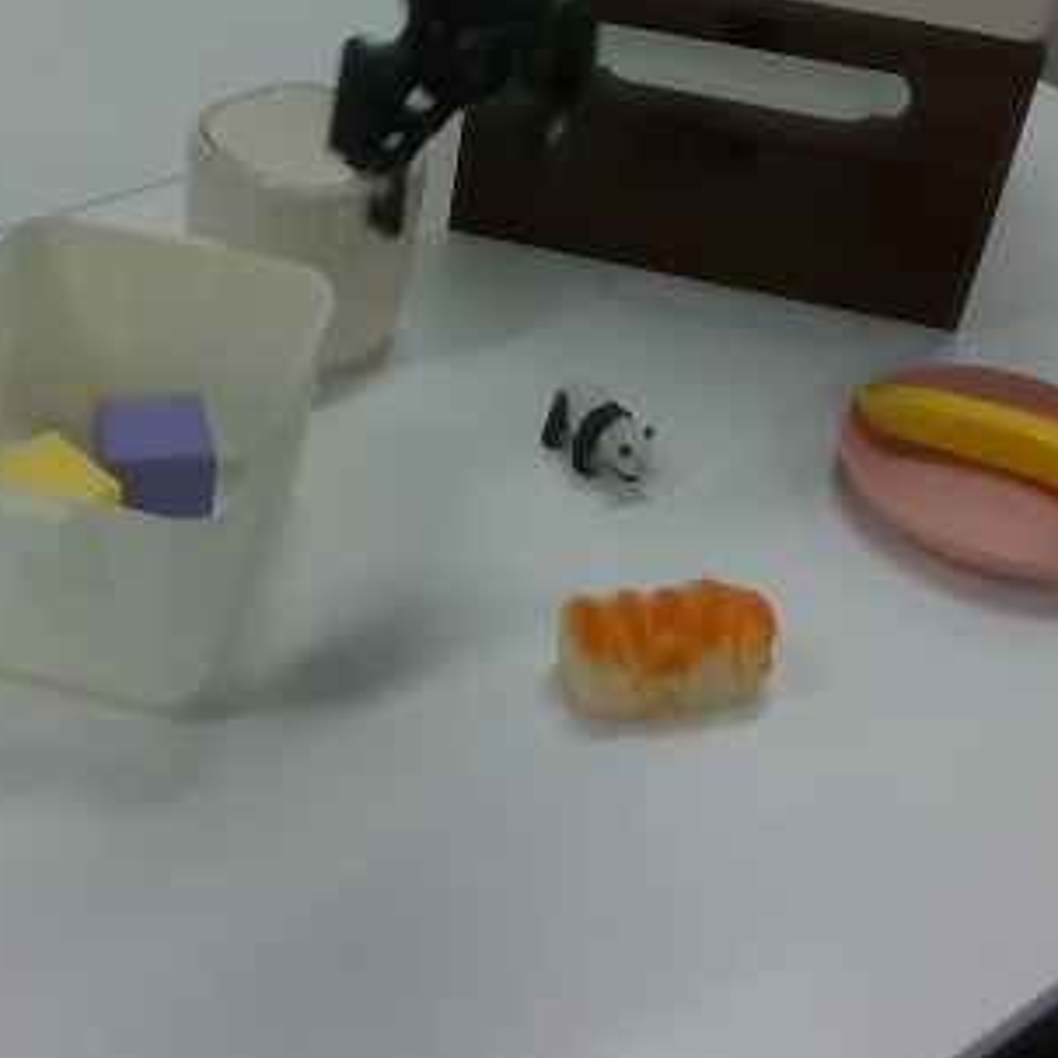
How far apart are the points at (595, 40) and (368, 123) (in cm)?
13.9
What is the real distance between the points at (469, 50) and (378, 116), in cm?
5.6
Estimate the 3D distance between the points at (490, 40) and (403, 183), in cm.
7.9
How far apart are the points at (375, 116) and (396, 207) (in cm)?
5.9
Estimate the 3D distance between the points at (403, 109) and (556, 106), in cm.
9.1
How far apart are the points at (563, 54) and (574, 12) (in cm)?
3.6
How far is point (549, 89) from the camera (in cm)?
103.2
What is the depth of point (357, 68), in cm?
97.4
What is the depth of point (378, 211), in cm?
101.8
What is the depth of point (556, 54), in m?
1.060
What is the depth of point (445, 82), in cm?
99.3
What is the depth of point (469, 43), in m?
0.990
